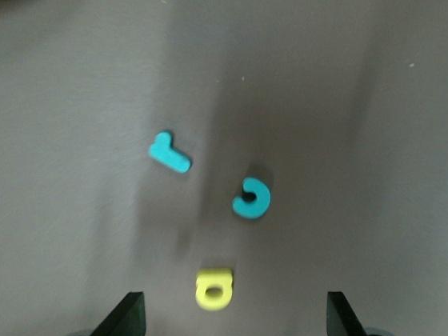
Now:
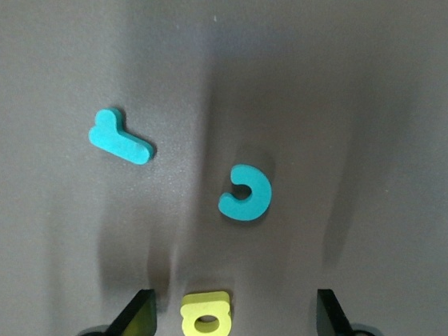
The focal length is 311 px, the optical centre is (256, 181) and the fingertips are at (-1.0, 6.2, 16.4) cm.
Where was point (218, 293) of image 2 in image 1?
[224, 270]
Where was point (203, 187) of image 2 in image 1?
[221, 191]
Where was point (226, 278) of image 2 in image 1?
[231, 258]
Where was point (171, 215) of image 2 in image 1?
[197, 210]
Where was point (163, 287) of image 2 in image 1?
[184, 262]
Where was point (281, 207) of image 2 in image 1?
[276, 210]
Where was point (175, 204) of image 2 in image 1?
[201, 202]
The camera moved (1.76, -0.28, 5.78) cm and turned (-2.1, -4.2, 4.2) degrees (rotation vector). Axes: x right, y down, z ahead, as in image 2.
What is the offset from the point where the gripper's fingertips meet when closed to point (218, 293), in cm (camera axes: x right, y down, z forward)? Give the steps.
Match in image 1: (224, 270)
Lens distortion: small
With the camera's turn undone = (224, 270) rotated by (2.1, 4.2, -4.2) degrees = (253, 259)
Parallax in x = 253 - 218 = 35 px
Pixels from centre = 253 - 256 = -3 px
Depth = (focal length × move right - pixels from centre × move ahead) / parallax = (311 × 1.76 - (-3) × 5.78) / 35 = (547.36 - (-17.34)) / 35 = 564.7 / 35 = 16.1 cm
Right of the camera = (x - centre x) × depth / focal length = (218 - 256) × 16.1 / 311 = -2.0 cm
Down from the camera = (y - centre y) × depth / focal length = (293 - 181) × 16.1 / 311 = 5.8 cm
From the fingertips = (right, down, depth) - fingertips = (-2.0, 5.8, 16.1) - (-1.0, 6.2, 16.4) = (-1.0, -0.4, -0.3) cm
Between the fingers? yes
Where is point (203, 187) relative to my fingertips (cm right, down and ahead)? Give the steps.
Match in image 1: (221, 191)
Lens distortion: small
With the camera's turn undone = (221, 191) rotated by (2.1, 4.2, -4.2) degrees = (244, 181)
Parallax in x = 244 - 203 = 41 px
Pixels from centre = 244 - 256 = -12 px
Depth = (focal length × move right - pixels from centre × move ahead) / parallax = (311 × 1.76 - (-12) × 5.78) / 41 = (547.36 - (-69.36)) / 41 = 616.72 / 41 = 15.0 cm
Right of the camera = (x - centre x) × depth / focal length = (203 - 256) × 15.0 / 311 = -2.6 cm
Down from the camera = (y - centre y) × depth / focal length = (187 - 181) × 15.0 / 311 = 0.3 cm
From the fingertips = (right, down, depth) - fingertips = (-2.6, 0.3, 15.0) - (-1.0, 6.2, 16.4) = (-1.6, -5.9, -1.4) cm
Between the fingers? no
